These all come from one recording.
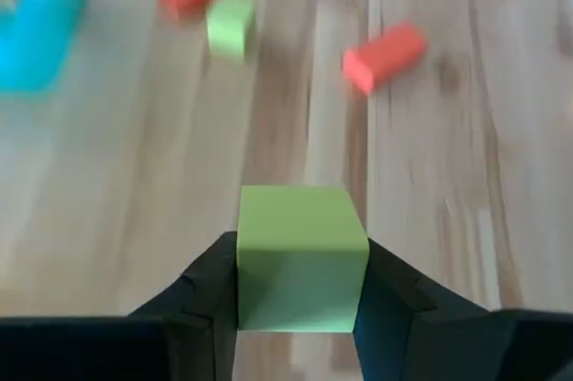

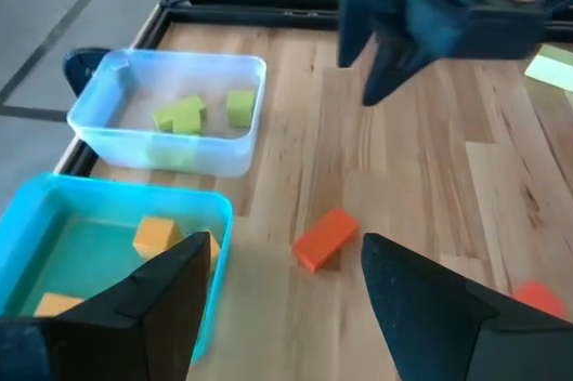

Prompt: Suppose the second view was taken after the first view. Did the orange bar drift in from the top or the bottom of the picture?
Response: the top

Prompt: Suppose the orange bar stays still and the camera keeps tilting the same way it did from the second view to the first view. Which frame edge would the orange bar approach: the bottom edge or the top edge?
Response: the top edge

